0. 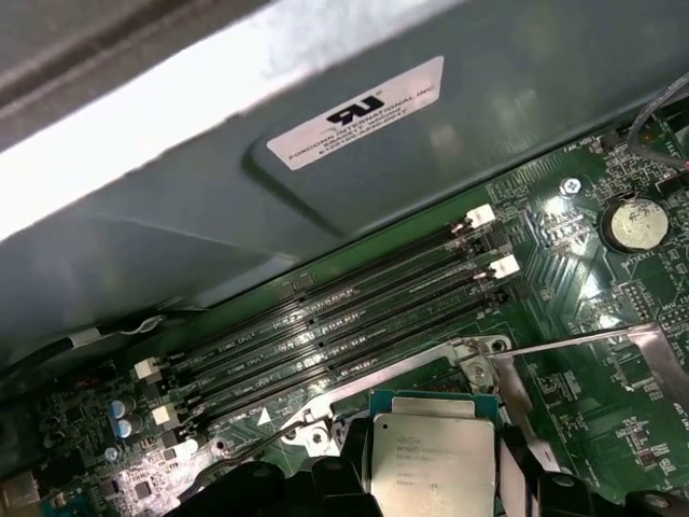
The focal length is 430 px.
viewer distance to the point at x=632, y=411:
0.162 m.
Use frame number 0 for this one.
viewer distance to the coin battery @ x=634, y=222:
0.159 m.
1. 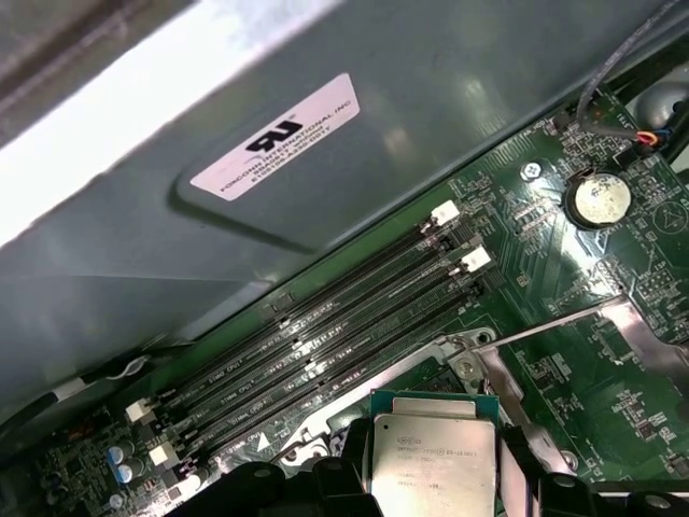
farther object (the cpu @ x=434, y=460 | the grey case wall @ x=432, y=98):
The cpu.
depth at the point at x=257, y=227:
0.104 m.
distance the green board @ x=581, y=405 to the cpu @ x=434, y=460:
0.066 m.
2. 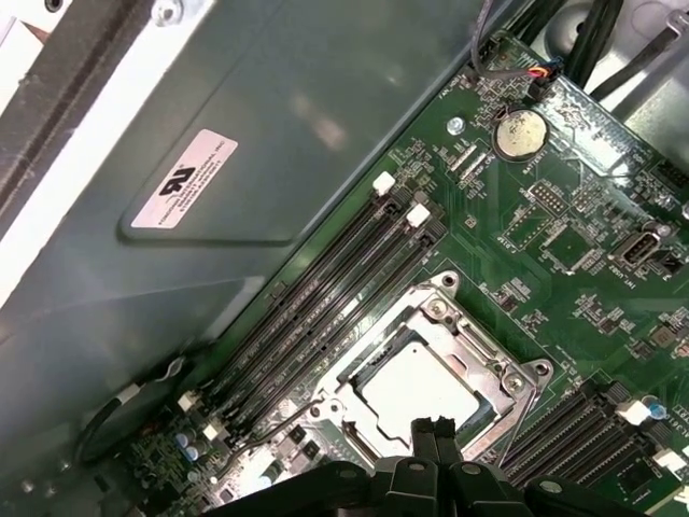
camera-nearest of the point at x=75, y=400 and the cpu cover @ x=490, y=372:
The point at x=75, y=400.
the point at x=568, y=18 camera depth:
0.191 m.
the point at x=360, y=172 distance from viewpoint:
0.201 m.
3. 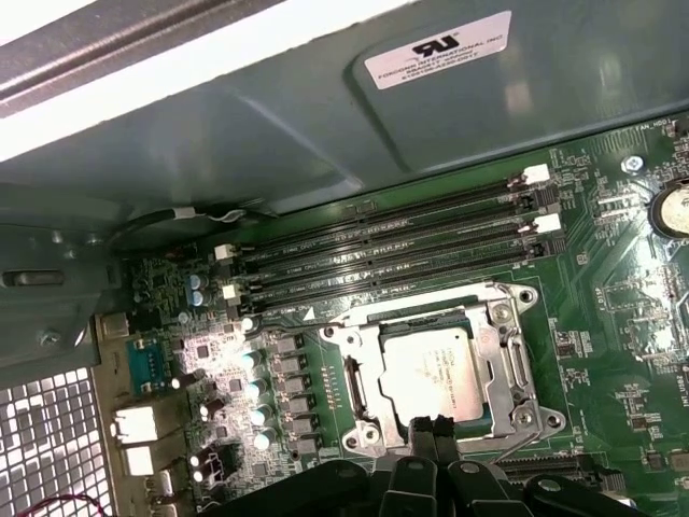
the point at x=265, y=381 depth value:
0.223 m.
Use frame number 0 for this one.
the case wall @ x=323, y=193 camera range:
0.103 m.
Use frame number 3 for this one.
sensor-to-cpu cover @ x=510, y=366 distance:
0.184 m.
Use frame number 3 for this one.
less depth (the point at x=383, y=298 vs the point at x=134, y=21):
The point at x=134, y=21.
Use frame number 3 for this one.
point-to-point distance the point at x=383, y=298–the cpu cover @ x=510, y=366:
0.063 m.
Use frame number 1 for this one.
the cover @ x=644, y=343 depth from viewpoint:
0.117 m.
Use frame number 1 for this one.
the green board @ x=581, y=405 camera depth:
0.163 m.
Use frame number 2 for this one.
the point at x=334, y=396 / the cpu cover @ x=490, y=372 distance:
0.074 m.
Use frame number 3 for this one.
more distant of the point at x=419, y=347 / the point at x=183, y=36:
The point at x=419, y=347.
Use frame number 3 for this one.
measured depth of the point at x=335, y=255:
0.212 m.
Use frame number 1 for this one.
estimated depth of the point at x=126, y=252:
0.076 m.
